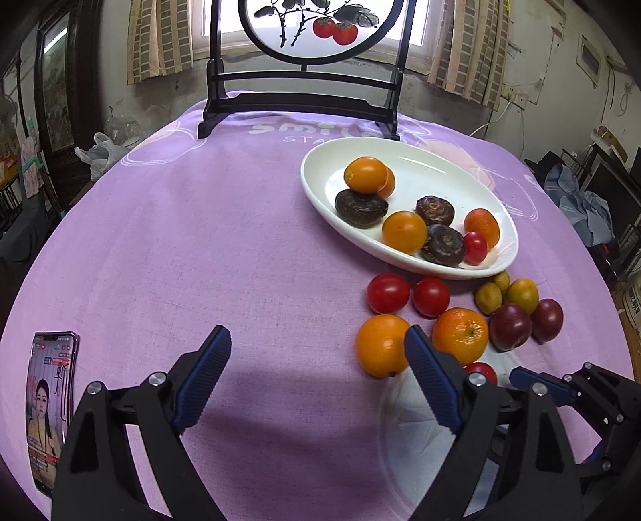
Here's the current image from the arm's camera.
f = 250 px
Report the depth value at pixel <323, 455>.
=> 10.8 cm.
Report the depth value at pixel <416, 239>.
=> 17.8 cm.
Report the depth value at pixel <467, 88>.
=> 60.7 cm.
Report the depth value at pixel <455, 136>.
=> 45.6 cm.
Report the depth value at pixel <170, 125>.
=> 37.3 cm.
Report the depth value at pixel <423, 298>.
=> 16.2 cm.
